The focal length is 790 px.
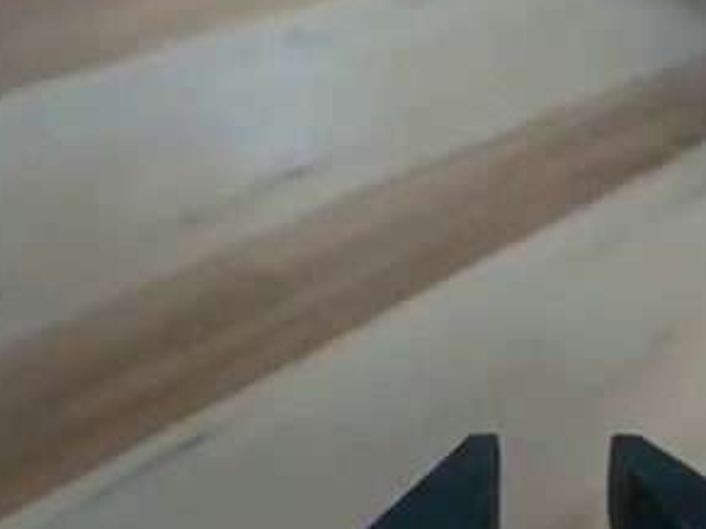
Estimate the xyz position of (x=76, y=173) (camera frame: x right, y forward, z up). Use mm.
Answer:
(-32, 102, 10)

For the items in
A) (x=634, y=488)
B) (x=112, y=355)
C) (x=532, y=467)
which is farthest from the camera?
(x=532, y=467)

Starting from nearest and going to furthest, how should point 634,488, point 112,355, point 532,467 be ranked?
point 634,488 → point 112,355 → point 532,467

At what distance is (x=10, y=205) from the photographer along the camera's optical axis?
0.326 feet

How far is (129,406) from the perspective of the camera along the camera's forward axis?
0.11m

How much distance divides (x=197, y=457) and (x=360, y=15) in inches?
2.56

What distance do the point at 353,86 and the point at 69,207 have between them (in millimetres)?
41

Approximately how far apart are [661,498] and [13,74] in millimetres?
87

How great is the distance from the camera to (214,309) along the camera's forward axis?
10.9cm

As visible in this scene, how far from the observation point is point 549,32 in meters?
0.13

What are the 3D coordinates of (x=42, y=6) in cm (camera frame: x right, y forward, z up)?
(-3.4, 9.9, 2.9)

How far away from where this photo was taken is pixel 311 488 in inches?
4.58

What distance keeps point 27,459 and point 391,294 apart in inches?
2.06

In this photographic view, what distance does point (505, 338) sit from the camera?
0.422 ft

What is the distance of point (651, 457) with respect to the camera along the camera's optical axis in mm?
92

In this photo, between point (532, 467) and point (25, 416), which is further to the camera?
point (532, 467)

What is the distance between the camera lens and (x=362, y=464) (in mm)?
119

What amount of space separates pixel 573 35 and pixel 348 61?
4.1 centimetres

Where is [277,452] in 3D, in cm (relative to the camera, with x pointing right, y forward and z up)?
(-1.0, 11.4, -2.7)

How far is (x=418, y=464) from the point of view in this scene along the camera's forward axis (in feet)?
0.41

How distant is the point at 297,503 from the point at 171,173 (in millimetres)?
49

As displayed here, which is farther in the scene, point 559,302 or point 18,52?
point 559,302
